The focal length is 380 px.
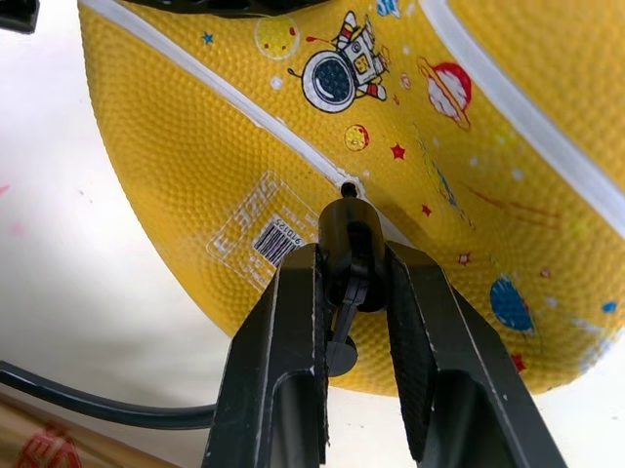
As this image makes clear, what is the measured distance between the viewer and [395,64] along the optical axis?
8.5 centimetres

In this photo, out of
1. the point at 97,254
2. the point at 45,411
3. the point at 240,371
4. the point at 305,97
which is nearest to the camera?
the point at 240,371

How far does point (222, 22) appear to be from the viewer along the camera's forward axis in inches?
3.97

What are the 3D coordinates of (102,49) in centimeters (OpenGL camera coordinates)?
(-5.7, 4.9, -10.3)

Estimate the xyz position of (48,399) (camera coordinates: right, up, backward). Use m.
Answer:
(-0.100, -0.064, -0.143)

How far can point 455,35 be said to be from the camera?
6.7 cm

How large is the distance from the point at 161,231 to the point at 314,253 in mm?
53

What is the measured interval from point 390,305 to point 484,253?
26 millimetres

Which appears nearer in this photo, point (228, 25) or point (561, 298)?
point (561, 298)

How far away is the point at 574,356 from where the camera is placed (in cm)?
7.7

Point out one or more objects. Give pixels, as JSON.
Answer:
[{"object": "needle", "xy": [349, 245]}]

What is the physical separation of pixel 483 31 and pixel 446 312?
0.05 metres

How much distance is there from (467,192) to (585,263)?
1.01 inches

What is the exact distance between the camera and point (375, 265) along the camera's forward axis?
87 mm

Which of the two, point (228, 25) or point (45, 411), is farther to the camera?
point (45, 411)

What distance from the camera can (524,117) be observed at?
6.4 centimetres

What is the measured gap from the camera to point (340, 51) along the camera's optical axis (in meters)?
0.10

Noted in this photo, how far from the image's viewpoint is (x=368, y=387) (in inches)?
4.09
